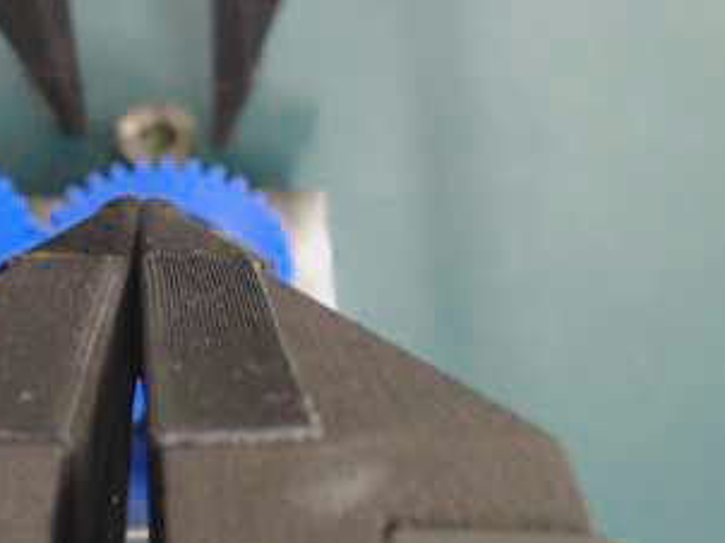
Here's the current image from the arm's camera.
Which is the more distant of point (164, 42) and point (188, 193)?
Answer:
Point (164, 42)
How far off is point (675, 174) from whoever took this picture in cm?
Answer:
41.6 centimeters
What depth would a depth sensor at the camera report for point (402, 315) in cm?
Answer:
38.6 centimeters
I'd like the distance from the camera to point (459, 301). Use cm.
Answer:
38.9 centimeters
